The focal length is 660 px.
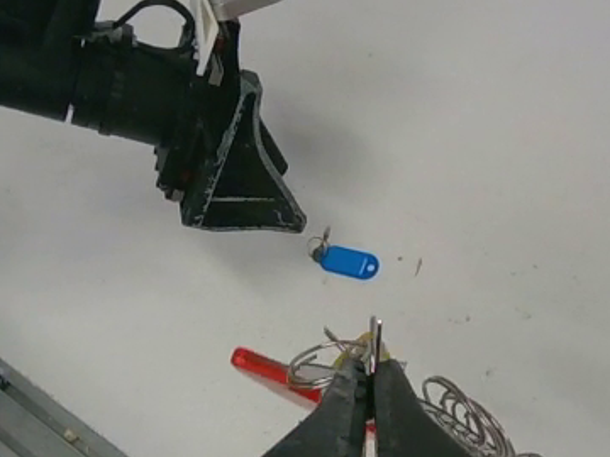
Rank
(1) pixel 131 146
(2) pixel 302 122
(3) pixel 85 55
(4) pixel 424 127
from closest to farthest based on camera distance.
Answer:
(3) pixel 85 55 → (4) pixel 424 127 → (2) pixel 302 122 → (1) pixel 131 146

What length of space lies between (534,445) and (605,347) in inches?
3.30

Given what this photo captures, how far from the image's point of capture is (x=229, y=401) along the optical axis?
485mm

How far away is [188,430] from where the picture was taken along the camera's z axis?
484 mm

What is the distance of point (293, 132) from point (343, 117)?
0.148 feet

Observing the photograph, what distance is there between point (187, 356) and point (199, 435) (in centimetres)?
6.5

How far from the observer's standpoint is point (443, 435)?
0.09 metres

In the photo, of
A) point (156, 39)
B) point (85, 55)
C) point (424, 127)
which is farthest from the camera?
point (156, 39)

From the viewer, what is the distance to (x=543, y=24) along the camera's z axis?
573 mm

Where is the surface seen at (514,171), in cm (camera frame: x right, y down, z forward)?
(16.4, -4.5, 51.0)

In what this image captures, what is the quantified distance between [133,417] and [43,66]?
263 millimetres

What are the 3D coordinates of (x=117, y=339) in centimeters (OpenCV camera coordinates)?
(-14.9, 9.0, 54.1)

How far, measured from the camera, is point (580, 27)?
560 millimetres

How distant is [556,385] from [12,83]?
37.0cm

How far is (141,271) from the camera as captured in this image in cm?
56.6

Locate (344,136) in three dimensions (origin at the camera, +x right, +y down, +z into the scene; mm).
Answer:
(35, -78, 575)

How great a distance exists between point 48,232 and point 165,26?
0.24m

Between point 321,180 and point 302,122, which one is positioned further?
point 302,122

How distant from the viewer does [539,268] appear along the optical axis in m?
0.47

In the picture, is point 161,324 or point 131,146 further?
point 131,146

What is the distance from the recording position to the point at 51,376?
54.2 cm

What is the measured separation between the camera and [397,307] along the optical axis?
0.48 meters

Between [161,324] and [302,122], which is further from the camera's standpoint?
[302,122]
